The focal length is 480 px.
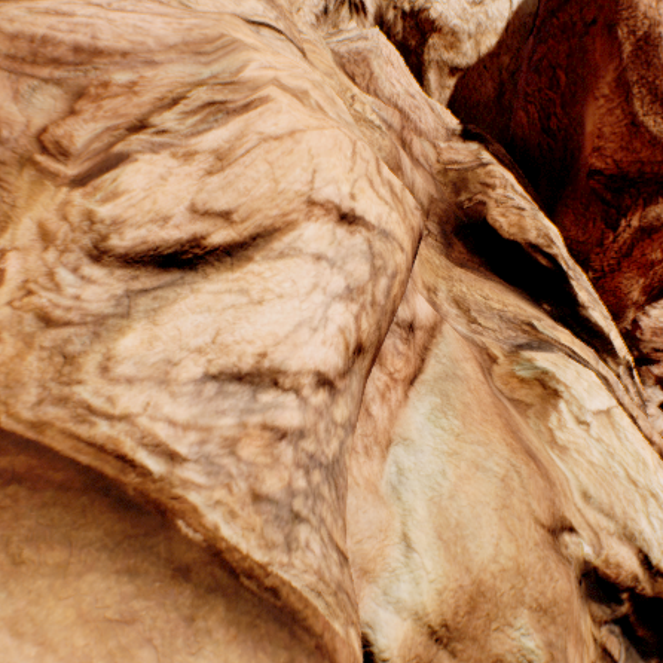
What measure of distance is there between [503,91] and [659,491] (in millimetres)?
20898

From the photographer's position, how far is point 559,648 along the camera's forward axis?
506 cm

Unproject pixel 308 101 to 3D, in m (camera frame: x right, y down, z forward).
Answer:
(-0.24, -2.78, 5.88)

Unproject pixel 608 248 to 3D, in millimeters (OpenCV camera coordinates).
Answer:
(7638, -2260, 12273)

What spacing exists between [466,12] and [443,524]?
74.7 feet

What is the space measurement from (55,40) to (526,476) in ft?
30.9

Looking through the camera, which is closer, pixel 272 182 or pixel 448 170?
pixel 272 182

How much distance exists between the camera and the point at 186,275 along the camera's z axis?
5.31m

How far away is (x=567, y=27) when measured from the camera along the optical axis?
1238cm

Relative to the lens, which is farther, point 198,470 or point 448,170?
point 448,170

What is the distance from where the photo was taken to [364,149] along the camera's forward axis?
16.7 ft

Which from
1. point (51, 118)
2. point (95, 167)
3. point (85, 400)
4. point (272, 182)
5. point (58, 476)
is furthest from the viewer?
point (51, 118)

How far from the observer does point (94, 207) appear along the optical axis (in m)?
6.30

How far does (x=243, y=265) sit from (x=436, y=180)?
32.0 feet

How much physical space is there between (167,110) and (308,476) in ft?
17.1

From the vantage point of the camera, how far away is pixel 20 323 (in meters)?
5.39

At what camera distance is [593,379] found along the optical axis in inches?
307

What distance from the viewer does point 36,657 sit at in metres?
3.31

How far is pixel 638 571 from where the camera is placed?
626cm

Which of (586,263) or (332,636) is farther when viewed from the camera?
(586,263)

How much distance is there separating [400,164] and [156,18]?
6013mm

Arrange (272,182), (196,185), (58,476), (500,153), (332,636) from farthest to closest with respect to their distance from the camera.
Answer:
1. (500,153)
2. (196,185)
3. (272,182)
4. (58,476)
5. (332,636)

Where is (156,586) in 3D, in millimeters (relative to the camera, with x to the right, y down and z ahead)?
(-1242, 1856, 3609)
